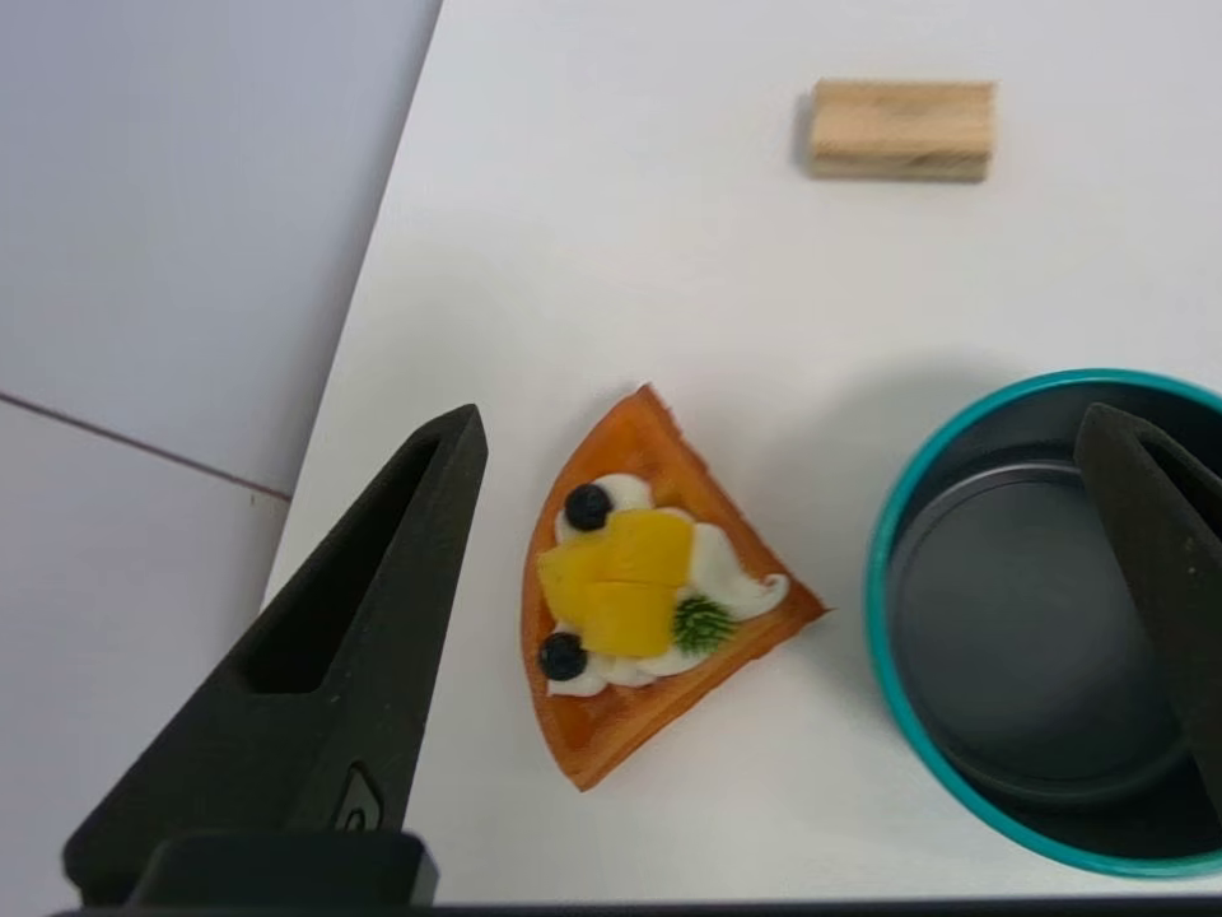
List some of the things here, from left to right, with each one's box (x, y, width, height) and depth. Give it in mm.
1. waffle slice with fruit: [521, 386, 305, 404]; 208 mm
2. wooden block: [808, 80, 186, 102]; 271 mm

